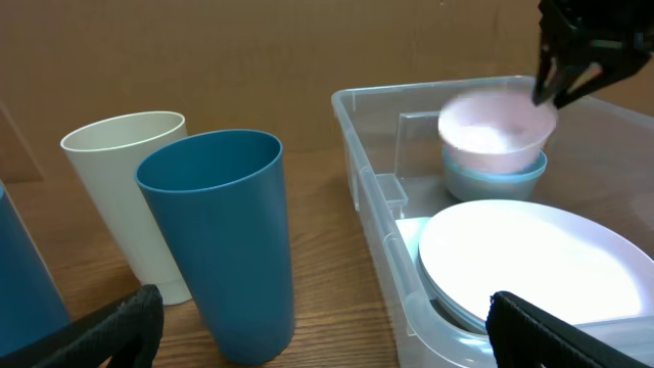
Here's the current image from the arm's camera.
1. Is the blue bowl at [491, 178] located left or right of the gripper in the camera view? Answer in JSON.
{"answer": "right"}
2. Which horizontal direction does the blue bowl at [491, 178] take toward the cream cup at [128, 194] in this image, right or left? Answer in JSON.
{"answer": "left"}
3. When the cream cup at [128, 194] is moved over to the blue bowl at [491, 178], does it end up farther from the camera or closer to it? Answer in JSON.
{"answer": "farther"}
